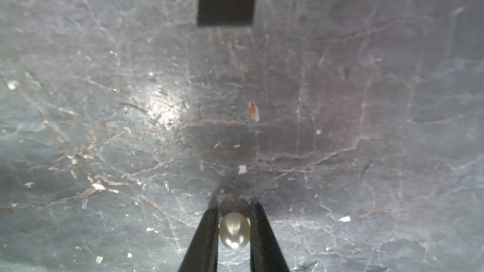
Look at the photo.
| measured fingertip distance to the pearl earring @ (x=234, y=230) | 0.3 cm |
